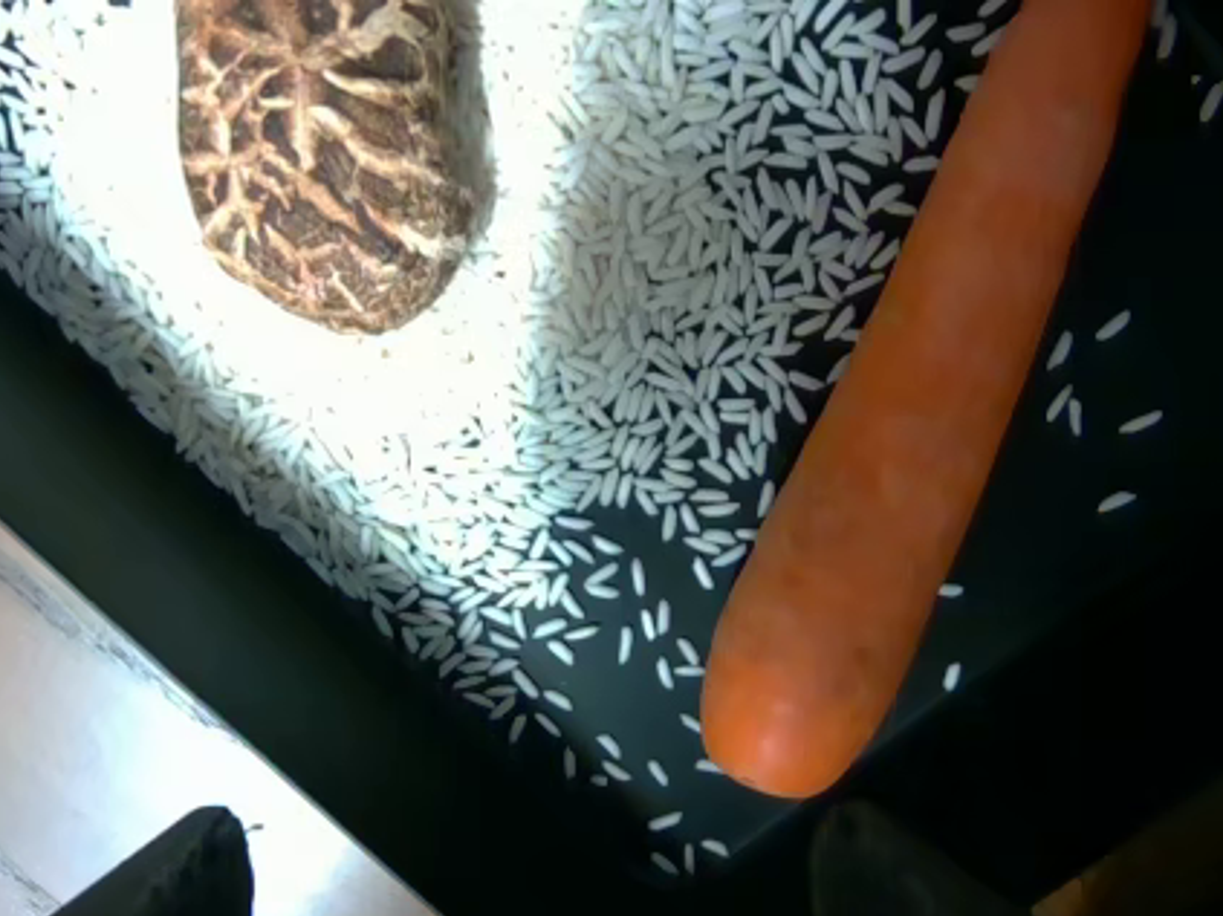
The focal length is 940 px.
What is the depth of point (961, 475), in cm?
14.0
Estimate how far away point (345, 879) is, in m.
0.196
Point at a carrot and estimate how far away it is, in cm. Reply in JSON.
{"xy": [825, 616], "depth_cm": 14.4}
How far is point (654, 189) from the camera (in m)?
0.152
